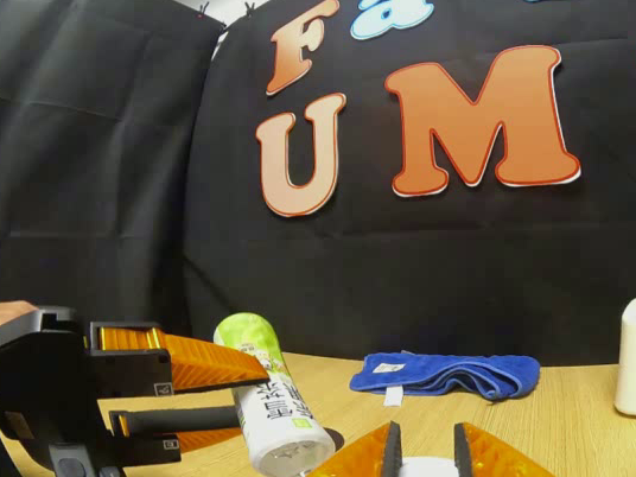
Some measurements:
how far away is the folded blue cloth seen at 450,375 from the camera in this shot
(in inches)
20.3 inches

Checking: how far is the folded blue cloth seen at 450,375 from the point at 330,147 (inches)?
21.7 inches

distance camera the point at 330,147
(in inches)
30.6 inches

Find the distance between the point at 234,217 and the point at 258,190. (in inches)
4.5 inches

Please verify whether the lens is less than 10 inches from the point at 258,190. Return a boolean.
false

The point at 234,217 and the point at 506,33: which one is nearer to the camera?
the point at 506,33

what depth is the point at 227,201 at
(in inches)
39.8 inches

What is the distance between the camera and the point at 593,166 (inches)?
17.7 inches

